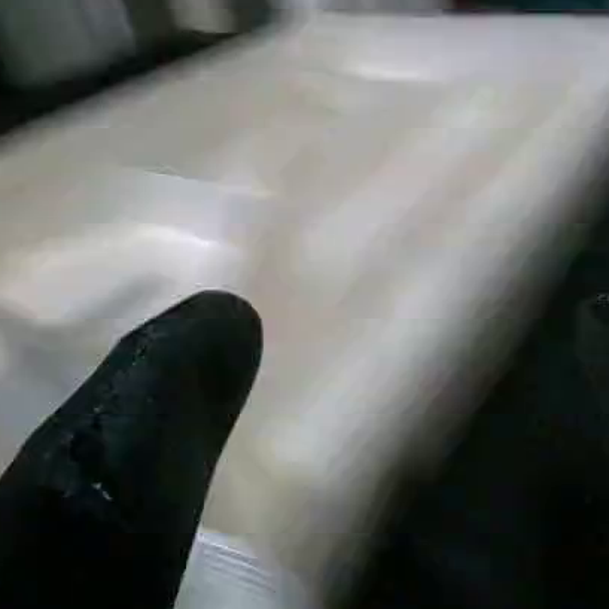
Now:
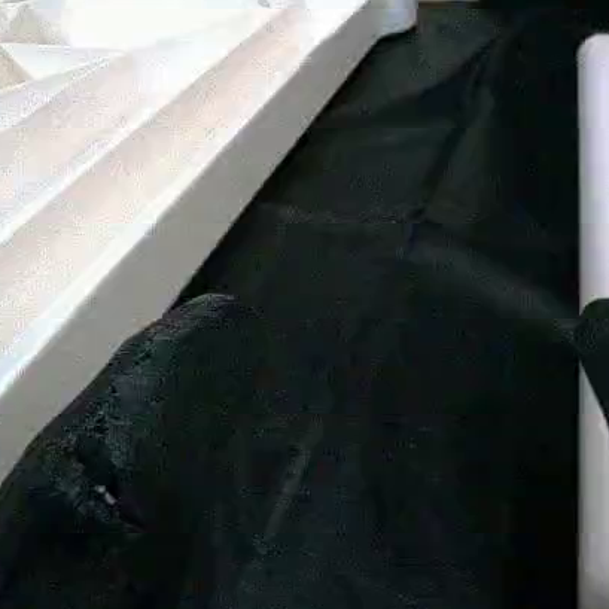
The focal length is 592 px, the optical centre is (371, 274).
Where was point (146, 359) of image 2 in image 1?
on the gripper
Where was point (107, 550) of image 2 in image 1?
on the gripper
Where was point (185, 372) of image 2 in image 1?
on the gripper
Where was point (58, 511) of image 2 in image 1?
on the gripper
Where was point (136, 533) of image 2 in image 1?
on the gripper
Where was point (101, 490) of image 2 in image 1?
on the gripper
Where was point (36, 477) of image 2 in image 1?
on the gripper
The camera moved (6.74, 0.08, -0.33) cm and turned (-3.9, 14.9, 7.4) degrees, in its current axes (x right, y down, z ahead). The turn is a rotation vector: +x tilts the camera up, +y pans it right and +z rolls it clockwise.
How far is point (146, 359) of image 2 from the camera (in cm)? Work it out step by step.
Match in image 1: it moves with the camera, so can't triangulate
Depth by eye ≈ 7.5 cm
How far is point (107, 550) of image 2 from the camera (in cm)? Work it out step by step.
Match in image 1: it moves with the camera, so can't triangulate
Depth by eye ≈ 6.1 cm
